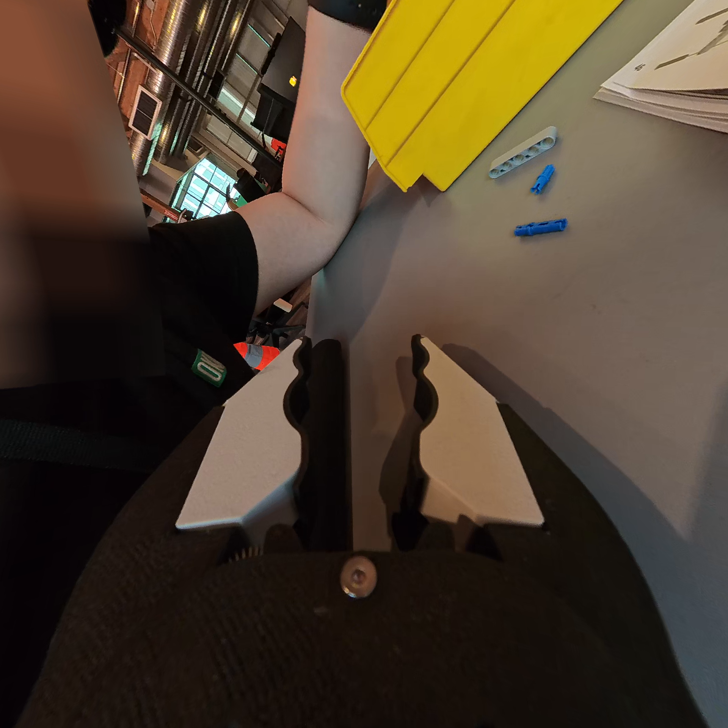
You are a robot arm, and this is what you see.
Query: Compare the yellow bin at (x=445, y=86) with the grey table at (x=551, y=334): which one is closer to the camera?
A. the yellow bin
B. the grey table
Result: B.
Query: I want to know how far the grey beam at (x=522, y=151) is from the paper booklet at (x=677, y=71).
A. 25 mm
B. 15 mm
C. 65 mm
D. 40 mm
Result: C.
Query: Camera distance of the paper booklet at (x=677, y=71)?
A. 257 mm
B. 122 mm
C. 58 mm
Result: B.
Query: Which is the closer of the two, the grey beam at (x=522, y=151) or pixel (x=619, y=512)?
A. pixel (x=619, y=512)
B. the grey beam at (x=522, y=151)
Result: A.
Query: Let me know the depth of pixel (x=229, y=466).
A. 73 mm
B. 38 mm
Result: A.
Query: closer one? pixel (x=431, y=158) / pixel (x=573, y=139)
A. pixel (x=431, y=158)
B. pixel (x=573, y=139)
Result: B.
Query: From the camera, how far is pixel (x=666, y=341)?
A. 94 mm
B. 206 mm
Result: A.
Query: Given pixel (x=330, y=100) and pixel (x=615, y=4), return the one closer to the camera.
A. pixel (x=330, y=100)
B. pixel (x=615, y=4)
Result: B.
